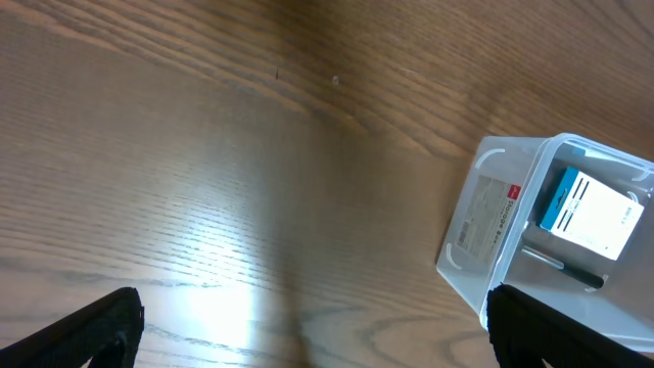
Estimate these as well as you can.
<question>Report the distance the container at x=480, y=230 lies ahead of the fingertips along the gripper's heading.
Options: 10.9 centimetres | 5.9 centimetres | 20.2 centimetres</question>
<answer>20.2 centimetres</answer>
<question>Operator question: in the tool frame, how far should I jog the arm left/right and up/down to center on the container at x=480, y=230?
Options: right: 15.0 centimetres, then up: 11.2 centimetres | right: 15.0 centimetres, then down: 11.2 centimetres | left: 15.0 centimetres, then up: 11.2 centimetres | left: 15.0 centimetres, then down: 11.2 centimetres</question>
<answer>right: 15.0 centimetres, then down: 11.2 centimetres</answer>
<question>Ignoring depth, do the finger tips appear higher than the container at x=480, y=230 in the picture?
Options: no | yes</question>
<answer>no</answer>
